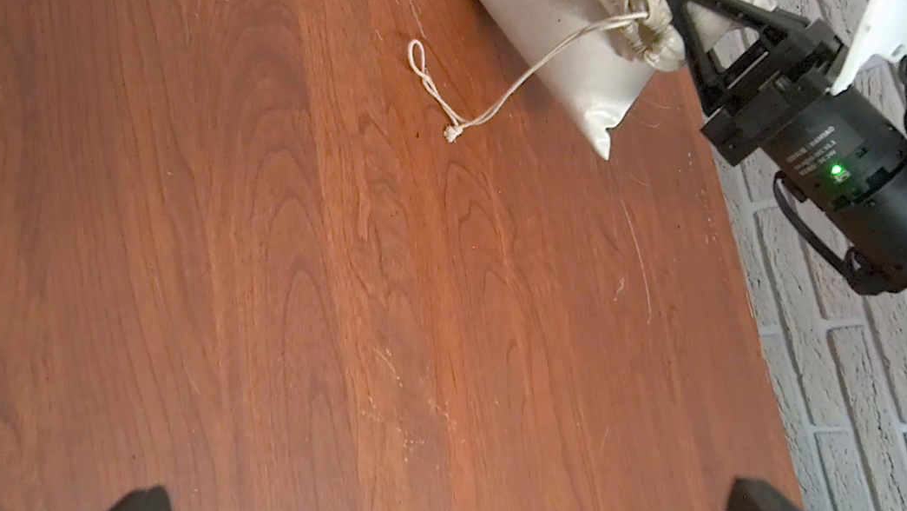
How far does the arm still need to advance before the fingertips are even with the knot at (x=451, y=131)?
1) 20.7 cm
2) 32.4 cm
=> 2
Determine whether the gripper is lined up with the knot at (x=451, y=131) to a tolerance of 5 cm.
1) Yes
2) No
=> 2
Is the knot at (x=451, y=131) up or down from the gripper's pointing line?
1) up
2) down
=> 2
